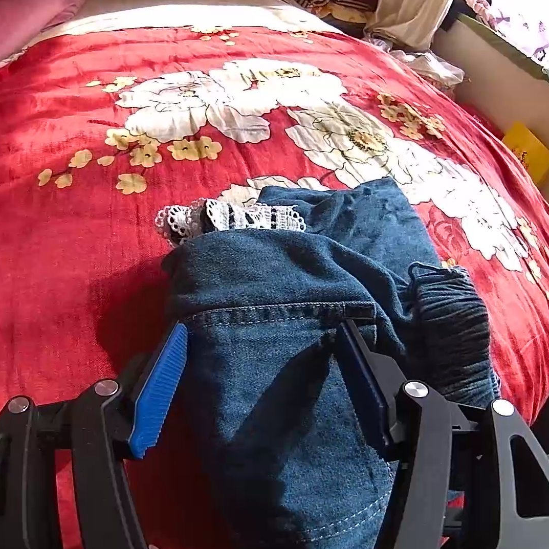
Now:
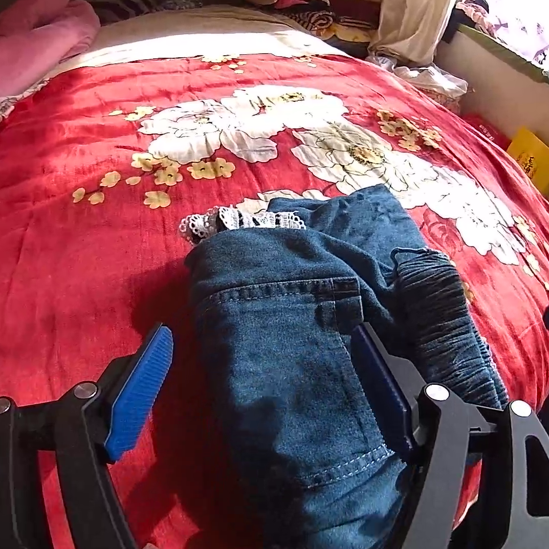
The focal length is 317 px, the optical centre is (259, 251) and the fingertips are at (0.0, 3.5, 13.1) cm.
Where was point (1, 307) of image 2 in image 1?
out of view
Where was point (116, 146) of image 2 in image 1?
[89, 121]
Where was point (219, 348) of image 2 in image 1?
[205, 385]
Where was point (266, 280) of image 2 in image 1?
[265, 301]
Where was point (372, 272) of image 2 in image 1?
[389, 295]
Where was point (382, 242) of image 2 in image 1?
[390, 245]
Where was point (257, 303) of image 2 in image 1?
[252, 329]
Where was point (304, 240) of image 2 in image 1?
[312, 249]
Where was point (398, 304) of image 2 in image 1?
[416, 337]
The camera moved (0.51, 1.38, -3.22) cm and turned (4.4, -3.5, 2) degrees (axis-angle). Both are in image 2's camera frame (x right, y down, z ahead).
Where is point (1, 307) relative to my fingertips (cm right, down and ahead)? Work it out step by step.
Match in image 1: out of view, so can't triangulate
Depth: about 17.1 cm
Right of the camera: about -18.8 cm
Down from the camera: about 4.1 cm
From the fingertips = (right, down, depth) - fingertips = (-18.8, 4.1, 17.1) - (0.0, 3.5, 13.1) = (-18.8, 0.6, 4.0) cm
Between the fingers? no
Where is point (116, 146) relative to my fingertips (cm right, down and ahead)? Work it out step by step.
Match in image 1: (89, 121)
Lens distortion: too large to triangulate
Depth: about 28.9 cm
Right of the camera: about -14.7 cm
Down from the camera: about -10.8 cm
From the fingertips = (right, down, depth) - fingertips = (-14.7, -10.8, 28.9) - (0.0, 3.5, 13.1) = (-14.7, -14.3, 15.8) cm
Between the fingers? no
